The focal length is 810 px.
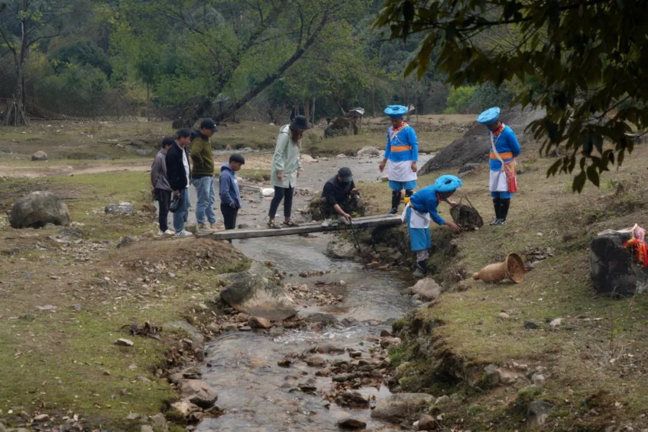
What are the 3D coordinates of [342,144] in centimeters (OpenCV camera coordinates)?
(75, -293, 3328)

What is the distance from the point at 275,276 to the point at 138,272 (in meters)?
2.31

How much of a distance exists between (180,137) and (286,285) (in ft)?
8.74

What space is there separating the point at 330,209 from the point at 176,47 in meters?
24.7

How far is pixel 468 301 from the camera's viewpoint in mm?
8414

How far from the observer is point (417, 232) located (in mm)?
11523

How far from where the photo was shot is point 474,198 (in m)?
14.6

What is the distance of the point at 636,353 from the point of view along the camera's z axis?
6055 mm

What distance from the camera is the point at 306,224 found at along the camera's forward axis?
1298 centimetres

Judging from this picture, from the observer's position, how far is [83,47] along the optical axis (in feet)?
167

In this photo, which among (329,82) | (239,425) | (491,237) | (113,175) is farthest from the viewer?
(329,82)

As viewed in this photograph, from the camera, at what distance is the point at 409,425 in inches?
249

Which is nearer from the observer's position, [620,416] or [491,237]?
[620,416]

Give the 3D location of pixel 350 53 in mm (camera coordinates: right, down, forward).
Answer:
(957, -5983, 29719)

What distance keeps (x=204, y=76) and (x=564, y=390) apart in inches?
1050

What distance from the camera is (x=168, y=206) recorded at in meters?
12.5

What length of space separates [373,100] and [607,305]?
135ft

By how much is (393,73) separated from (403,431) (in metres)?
25.0

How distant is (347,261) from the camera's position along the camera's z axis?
13.2 metres

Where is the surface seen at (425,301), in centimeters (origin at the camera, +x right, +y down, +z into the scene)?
(128, 107, 1023)

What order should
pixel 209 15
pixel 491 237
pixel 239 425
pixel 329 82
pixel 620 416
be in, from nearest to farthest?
pixel 620 416 → pixel 239 425 → pixel 491 237 → pixel 329 82 → pixel 209 15

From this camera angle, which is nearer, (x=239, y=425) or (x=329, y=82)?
(x=239, y=425)

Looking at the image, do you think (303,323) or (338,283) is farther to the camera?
(338,283)
